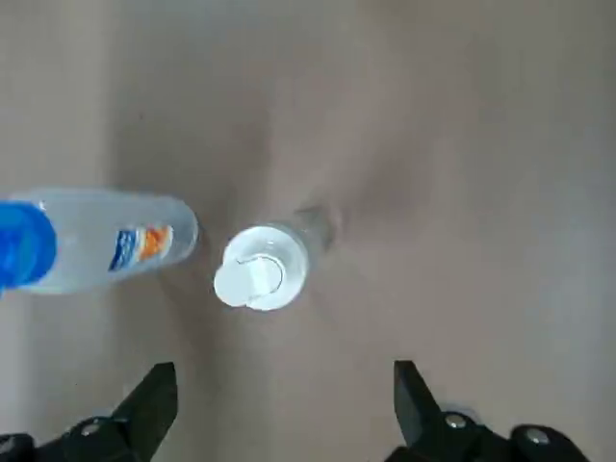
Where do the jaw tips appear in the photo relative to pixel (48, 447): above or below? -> In the photo, the jaw tips are above pixel (48, 447).
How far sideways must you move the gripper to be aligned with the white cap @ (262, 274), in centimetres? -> 2.1 centimetres to the left, approximately.
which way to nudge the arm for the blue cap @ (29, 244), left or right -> Left, as far as I can tell.
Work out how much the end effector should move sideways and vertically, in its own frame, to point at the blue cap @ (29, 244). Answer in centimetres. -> Shift 18.3 centimetres to the left and 3.5 centimetres up.
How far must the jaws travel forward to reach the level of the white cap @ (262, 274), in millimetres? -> Approx. 80 millimetres.
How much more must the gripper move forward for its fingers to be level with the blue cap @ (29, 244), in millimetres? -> Roughly 100 millimetres ahead of the tips.
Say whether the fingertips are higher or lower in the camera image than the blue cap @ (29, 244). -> The fingertips are lower in the camera image.
